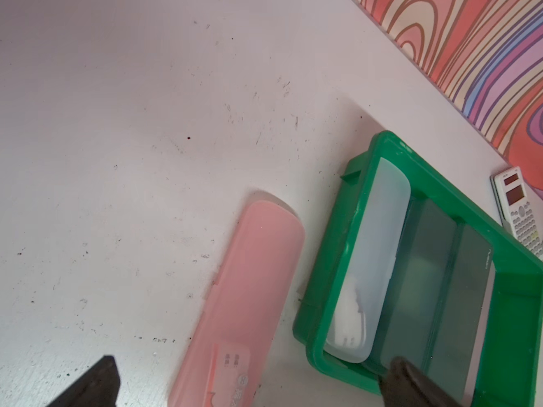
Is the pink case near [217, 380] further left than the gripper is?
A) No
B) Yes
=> B)
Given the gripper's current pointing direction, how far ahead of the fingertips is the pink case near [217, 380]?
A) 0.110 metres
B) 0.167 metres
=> A)
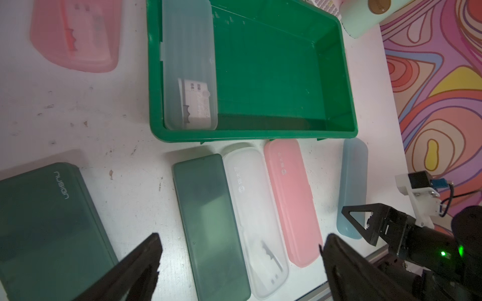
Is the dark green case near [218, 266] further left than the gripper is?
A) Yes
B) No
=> A)
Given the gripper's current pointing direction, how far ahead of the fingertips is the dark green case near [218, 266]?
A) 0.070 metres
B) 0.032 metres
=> A)
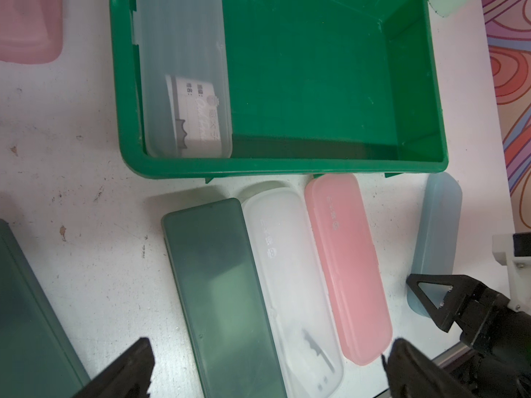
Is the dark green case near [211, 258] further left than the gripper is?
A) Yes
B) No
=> A)
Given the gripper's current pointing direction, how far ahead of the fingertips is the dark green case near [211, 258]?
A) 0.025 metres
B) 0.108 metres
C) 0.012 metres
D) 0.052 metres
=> B)
